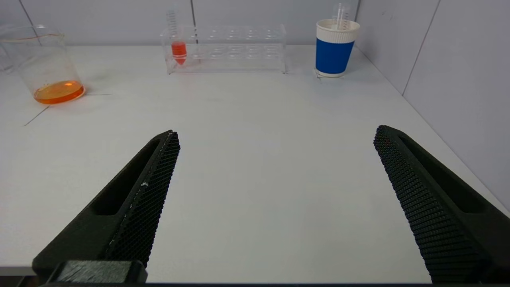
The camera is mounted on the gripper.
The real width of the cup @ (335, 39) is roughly 0.063 metres.
